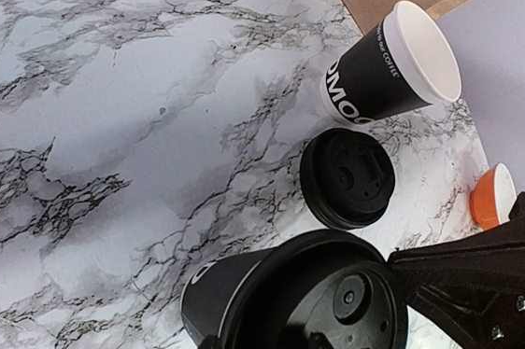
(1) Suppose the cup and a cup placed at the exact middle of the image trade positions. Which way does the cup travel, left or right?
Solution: Left.
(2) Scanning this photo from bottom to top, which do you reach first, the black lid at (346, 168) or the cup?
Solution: The black lid.
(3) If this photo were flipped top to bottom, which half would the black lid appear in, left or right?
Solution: Right.
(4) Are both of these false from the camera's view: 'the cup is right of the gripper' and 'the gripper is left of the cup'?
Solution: No.
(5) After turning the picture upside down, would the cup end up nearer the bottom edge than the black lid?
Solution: Yes.
